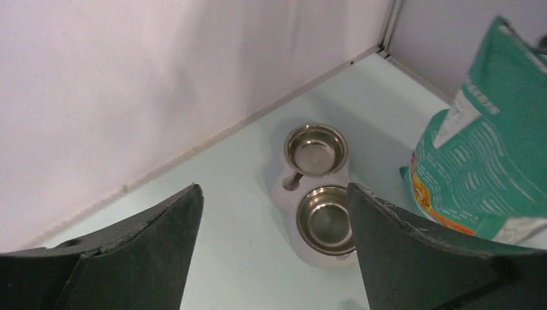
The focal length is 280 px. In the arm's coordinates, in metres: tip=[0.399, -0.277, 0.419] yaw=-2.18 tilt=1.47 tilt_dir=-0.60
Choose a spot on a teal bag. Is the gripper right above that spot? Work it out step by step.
Teal bag: pixel (473, 174)
Spot straight below the gripper: (290, 292)
Offset right in the picture ≈ 0.232 m
Offset up in the picture ≈ 0.097 m
Picture right, in the arm's axes = (cos(yaw), sin(yaw)) = (cos(-2.18), sin(-2.18)) = (-0.572, -0.820)
Picture up, in the arm's axes = (-sin(yaw), cos(yaw)) = (0.820, -0.572)
Move = offset right * picture right + offset up * picture up = 0.232 * (-0.572, -0.820) + 0.097 * (0.820, -0.572) = (-0.053, -0.246) m
Goal = tip + move = (0.399, -0.277) + (-0.053, -0.246) = (0.346, -0.523) m
Length of the move = sqrt((-0.053)^2 + (-0.246)^2) = 0.252 m
Lined up (within 0.02 m)? 0.252 >= 0.02, so no
